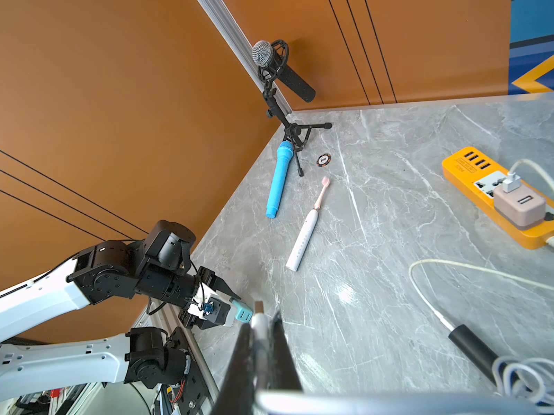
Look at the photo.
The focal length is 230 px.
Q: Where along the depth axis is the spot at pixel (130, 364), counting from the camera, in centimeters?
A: 43.1 cm
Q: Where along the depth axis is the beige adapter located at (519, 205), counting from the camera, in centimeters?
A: 28.6 cm
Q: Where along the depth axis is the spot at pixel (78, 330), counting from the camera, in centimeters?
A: 65.1 cm
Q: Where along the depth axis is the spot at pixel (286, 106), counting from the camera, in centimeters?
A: 87.5 cm
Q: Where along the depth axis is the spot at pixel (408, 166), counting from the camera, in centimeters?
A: 47.6 cm
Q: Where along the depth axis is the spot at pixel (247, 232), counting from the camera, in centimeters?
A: 65.6 cm
